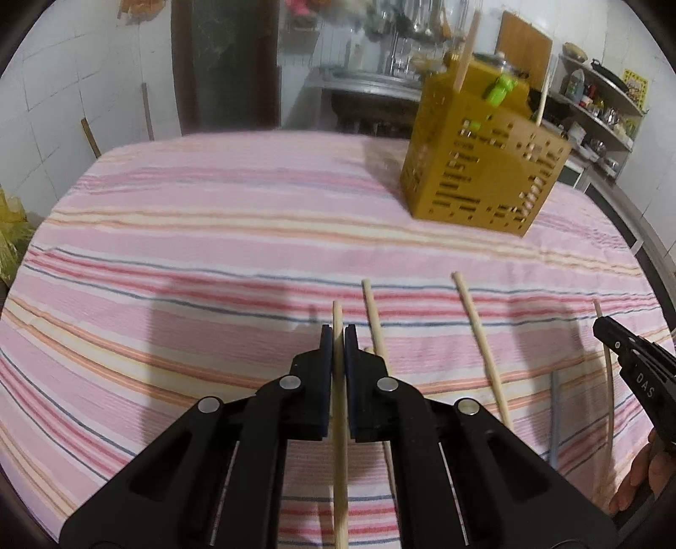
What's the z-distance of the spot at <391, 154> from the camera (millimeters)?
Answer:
Around 321 mm.
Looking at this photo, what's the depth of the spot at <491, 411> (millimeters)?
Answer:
The spot at <491, 411> sits about 126 mm away.
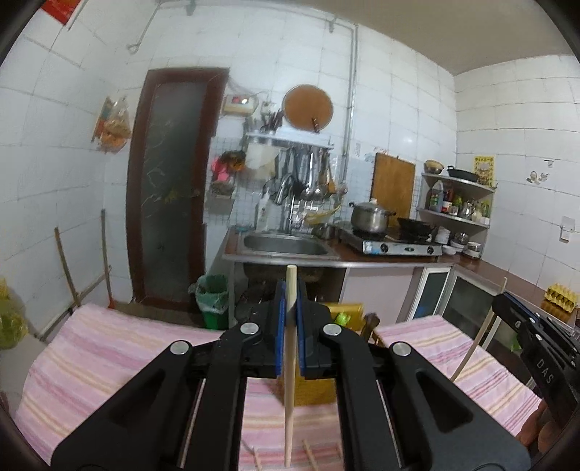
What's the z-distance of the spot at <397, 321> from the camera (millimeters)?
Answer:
Around 1403 mm.
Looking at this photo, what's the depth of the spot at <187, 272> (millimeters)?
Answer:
The spot at <187, 272> sits about 1554 mm away.
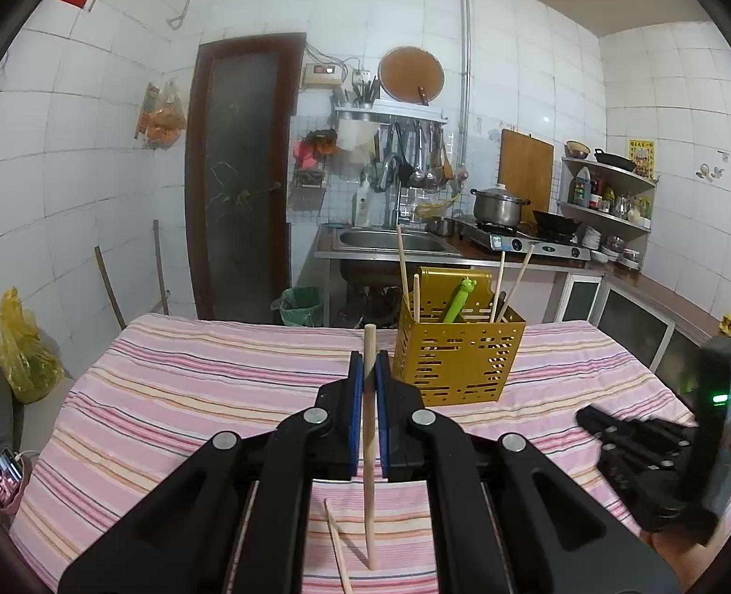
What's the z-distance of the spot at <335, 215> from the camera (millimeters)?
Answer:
Around 1532 mm.
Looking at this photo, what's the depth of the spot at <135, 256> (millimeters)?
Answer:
The spot at <135, 256> sits about 1243 mm away.
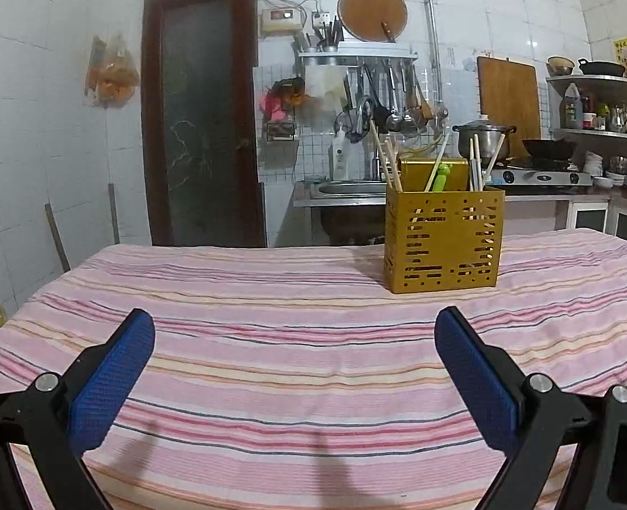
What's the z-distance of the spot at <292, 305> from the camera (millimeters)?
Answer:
Around 394 mm.
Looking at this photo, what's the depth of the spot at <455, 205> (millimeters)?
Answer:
The spot at <455, 205> sits about 390 mm away.
